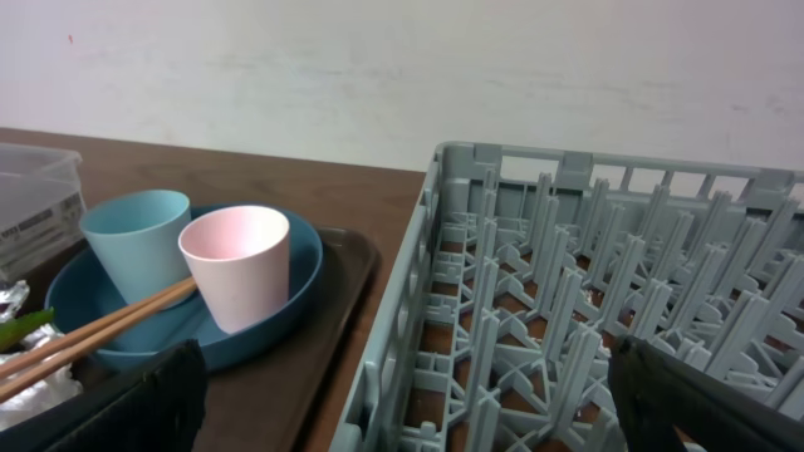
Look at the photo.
left or right of the jaws: the light-blue cup at (x=113, y=224)
Tell me briefly.
Left for the light-blue cup at (x=113, y=224).

Figure out the distance from the fingertips to the pale-pink cup at (x=235, y=240). In inches, please. Tell me briefly.
10.4 inches in a straight line.

how far do I still have to push forward to be even with the light-blue cup at (x=113, y=224)
In inches, please. Tell me briefly.
Estimated 8.8 inches.

